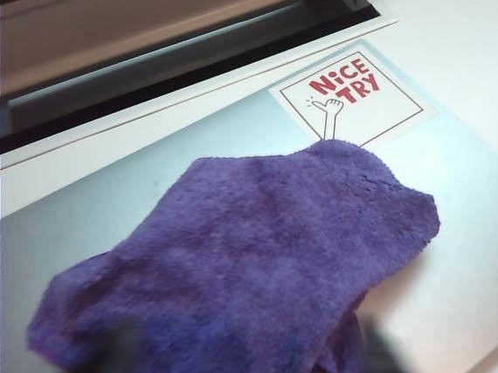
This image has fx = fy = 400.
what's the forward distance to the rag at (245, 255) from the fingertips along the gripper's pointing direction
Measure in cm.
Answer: The approach depth from the fingertips to the rag at (245, 255) is about 8.5 centimetres.
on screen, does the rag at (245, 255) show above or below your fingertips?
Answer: The rag at (245, 255) appears above the fingertips in the image.
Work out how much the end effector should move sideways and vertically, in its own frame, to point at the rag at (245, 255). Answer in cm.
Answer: To line the gripper up with the rag at (245, 255) in its own frame, it should move 1.2 centimetres left and 5.2 centimetres down.
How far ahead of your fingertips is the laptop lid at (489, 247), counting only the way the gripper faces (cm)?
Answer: In the pointing direction, the distance still to close between the jaws and the laptop lid at (489, 247) is 12.4 centimetres.
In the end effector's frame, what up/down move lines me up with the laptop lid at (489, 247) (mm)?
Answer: In the gripper frame, the vertical correction needed to align with the laptop lid at (489, 247) is 78 millimetres down.
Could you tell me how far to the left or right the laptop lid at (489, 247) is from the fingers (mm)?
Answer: The side-to-side move that centers the gripper on the laptop lid at (489, 247) is 130 millimetres right.
